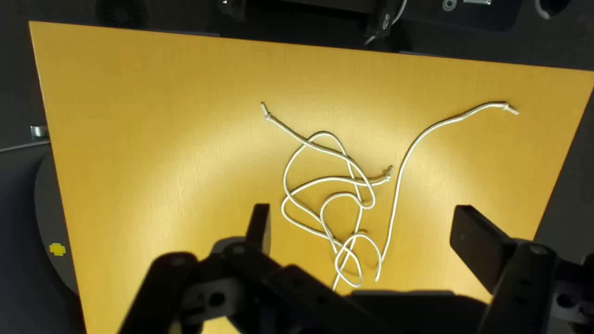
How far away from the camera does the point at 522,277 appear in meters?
0.094

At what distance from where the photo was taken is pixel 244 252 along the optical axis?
0.372 ft

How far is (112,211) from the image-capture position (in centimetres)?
66.5

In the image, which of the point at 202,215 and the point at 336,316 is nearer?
the point at 336,316

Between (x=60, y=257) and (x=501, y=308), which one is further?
(x=60, y=257)

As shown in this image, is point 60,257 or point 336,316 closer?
point 336,316

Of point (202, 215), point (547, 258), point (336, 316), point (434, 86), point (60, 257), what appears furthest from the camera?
point (60, 257)

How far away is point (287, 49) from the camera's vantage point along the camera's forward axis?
0.544 meters

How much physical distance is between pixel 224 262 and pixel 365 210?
0.558m

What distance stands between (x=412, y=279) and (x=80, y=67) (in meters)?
0.727

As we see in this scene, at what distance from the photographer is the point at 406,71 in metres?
0.551

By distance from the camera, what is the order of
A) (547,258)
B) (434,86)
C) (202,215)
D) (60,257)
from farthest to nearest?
(60,257), (202,215), (434,86), (547,258)

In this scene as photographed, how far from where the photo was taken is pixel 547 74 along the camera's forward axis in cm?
54.6

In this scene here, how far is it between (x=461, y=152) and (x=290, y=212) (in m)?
0.326

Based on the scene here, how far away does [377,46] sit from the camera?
0.571m

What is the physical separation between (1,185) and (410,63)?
2.495ft

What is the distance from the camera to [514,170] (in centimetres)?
60.5

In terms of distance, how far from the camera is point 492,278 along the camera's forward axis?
12.9cm

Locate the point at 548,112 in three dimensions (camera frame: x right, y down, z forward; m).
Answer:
(0.416, -0.093, 0.566)

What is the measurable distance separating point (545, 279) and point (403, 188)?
54.8cm

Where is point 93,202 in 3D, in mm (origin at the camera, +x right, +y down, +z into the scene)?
(-396, 66, 659)

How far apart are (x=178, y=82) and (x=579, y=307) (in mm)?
574

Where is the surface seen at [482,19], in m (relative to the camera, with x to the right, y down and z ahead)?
(0.269, -0.218, 0.497)
